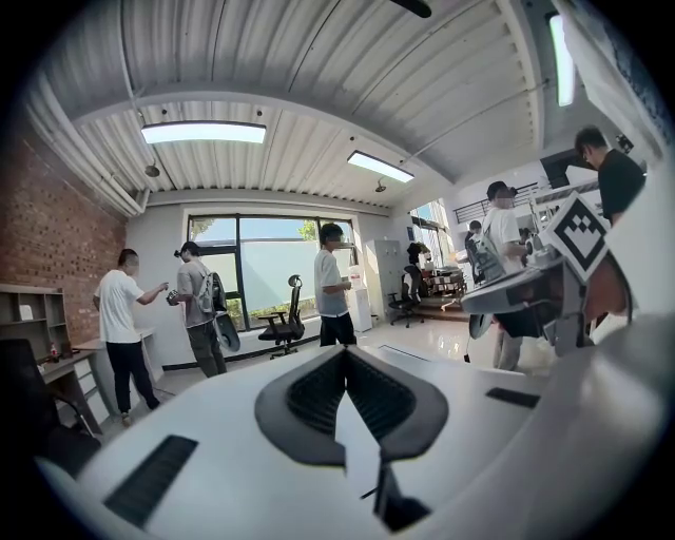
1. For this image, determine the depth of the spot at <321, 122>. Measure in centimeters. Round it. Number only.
146
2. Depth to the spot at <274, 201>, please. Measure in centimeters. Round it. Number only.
274
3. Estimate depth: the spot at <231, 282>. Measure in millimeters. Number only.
2525
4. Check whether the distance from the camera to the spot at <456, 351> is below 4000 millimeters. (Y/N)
Y
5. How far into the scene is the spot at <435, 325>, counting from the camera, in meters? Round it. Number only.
2.71
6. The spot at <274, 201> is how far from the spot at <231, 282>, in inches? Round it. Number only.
66
